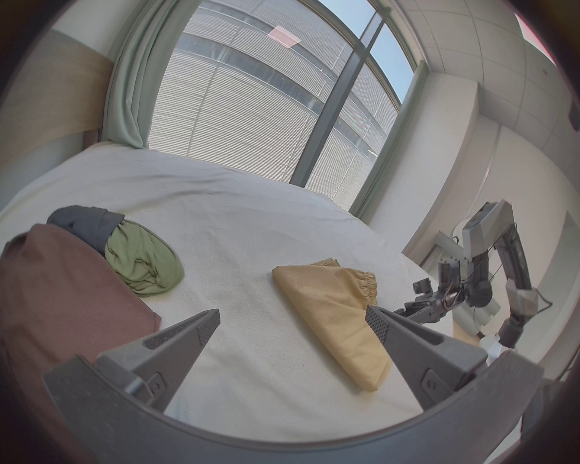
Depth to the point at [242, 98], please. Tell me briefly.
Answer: Along the camera's viewing axis, the point at [242, 98] is 88.1 centimeters out.
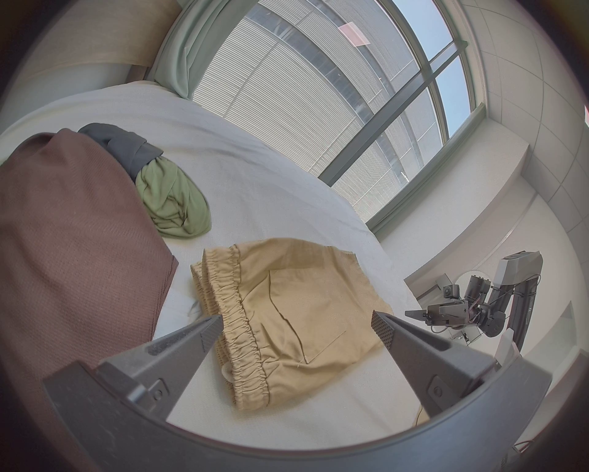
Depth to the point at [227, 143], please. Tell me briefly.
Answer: Along the camera's viewing axis, the point at [227, 143] is 49.5 centimeters out.
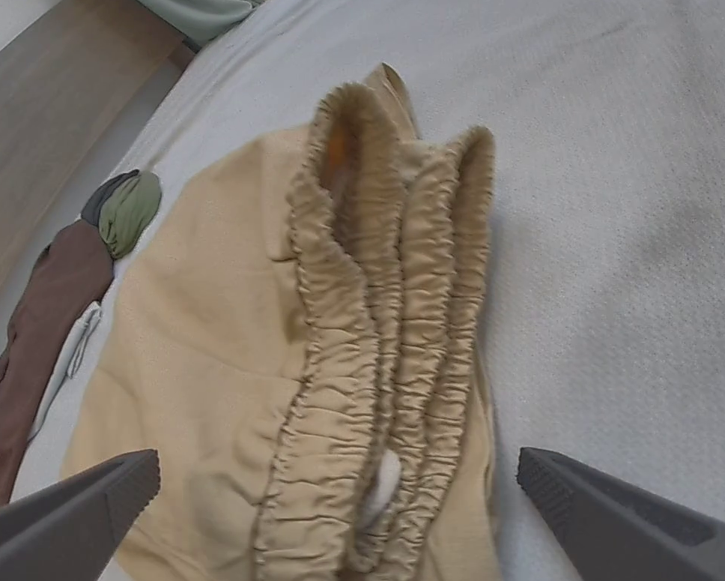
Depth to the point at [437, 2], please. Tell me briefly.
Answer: Along the camera's viewing axis, the point at [437, 2] is 25.1 centimeters out.
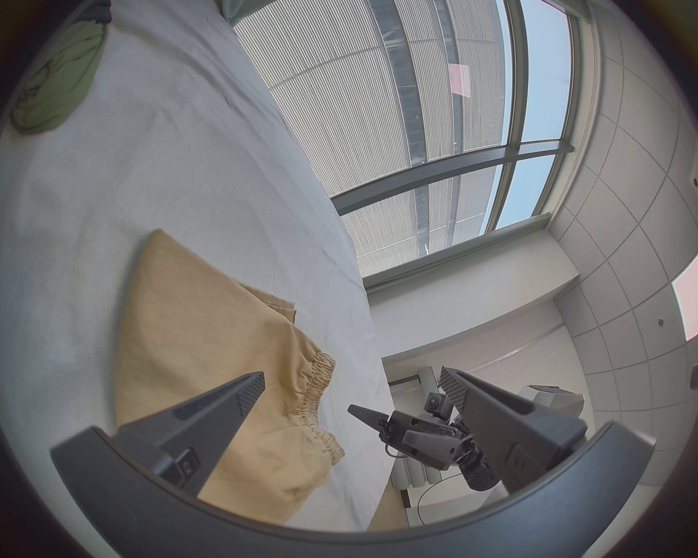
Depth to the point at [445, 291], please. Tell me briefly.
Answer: Along the camera's viewing axis, the point at [445, 291] is 185.9 centimeters out.
